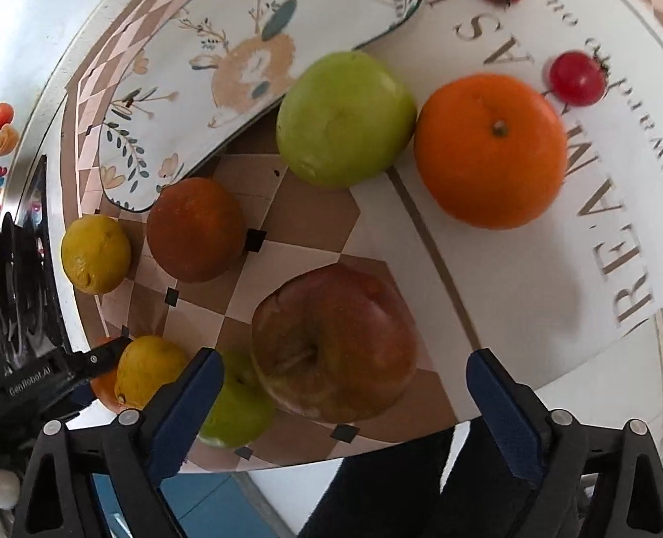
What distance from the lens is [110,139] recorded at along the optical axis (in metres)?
0.194

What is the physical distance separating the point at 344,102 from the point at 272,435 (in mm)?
185

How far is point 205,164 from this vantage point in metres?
0.181

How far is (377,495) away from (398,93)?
1.186 feet

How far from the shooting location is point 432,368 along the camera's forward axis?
139 mm

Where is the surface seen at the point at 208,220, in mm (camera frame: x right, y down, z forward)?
(-56, -22, 133)

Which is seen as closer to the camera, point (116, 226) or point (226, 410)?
point (226, 410)

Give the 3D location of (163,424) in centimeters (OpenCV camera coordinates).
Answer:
(-4.6, 4.3, 6.9)

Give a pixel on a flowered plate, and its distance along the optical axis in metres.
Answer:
(225, 22), 0.166 metres

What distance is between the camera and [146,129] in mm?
194

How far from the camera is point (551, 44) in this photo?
0.103 meters

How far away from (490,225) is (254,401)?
132 millimetres

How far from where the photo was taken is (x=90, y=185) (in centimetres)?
24.6

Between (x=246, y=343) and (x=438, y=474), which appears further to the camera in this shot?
(x=438, y=474)

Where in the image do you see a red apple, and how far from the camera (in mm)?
[334, 340], 101 mm

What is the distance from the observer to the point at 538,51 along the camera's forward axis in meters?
0.107

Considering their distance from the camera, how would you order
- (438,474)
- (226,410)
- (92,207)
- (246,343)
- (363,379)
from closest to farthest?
1. (363,379)
2. (226,410)
3. (246,343)
4. (92,207)
5. (438,474)

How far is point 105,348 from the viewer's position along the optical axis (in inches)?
6.58

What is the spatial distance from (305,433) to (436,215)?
0.463 feet
